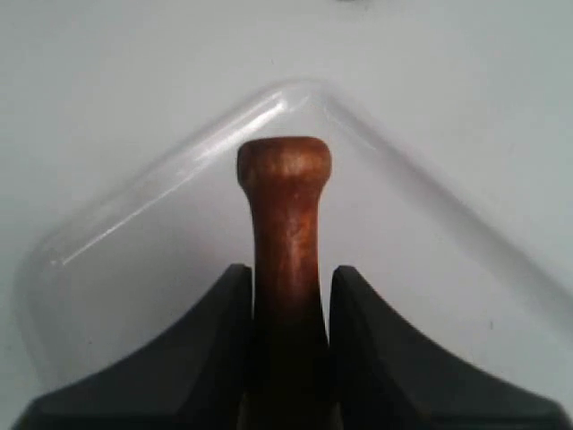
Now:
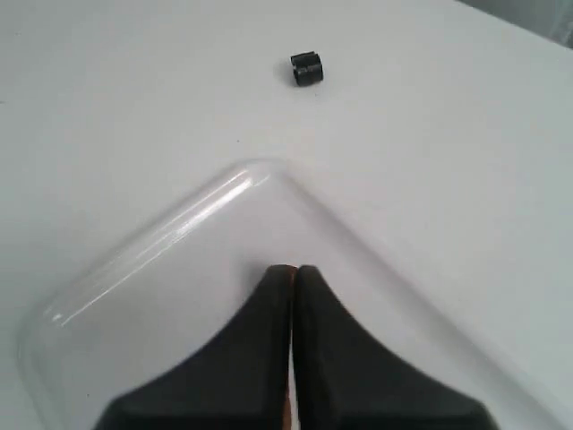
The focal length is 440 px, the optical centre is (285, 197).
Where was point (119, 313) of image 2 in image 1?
[125, 255]
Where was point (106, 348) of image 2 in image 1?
[108, 296]
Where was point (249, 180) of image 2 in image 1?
[283, 104]
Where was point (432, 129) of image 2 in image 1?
[520, 39]
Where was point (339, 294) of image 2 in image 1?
[393, 242]
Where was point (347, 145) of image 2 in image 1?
[407, 61]
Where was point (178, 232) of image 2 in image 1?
[196, 164]
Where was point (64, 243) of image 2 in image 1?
[66, 174]
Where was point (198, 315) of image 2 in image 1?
[217, 262]
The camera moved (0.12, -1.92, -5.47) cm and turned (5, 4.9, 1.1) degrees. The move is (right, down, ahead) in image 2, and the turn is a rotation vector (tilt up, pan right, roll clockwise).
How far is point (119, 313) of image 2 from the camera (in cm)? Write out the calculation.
Match in image 1: (125, 255)
Lens distortion: small
With the camera's turn undone = (125, 255) rotated by (-5, -4.9, -1.1) degrees = (79, 301)
Shift in x = 79 − 119 = -40 px
Pixels from centre = 79 − 285 = -206 px
Depth = (focal length × move right − pixels from centre × move ahead) / shift = (440 × 0.12 − (-206) × (-5.47)) / (-40) = (52.8 − 1126.82) / (-40) = -1074.02 / (-40) = 26.9 cm
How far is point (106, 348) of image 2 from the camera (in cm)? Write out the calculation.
Match in image 1: (108, 296)
Lens distortion: small
With the camera's turn undone = (108, 296) rotated by (-5, -4.9, -1.1) degrees = (60, 346)
Shift in x = 60 − 106 = -46 px
Pixels from centre = 60 − 285 = -225 px
Depth = (focal length × move right − pixels from centre × move ahead) / shift = (440 × 0.12 − (-225) × (-5.47)) / (-46) = (52.8 − 1230.75) / (-46) = -1177.95 / (-46) = 25.6 cm
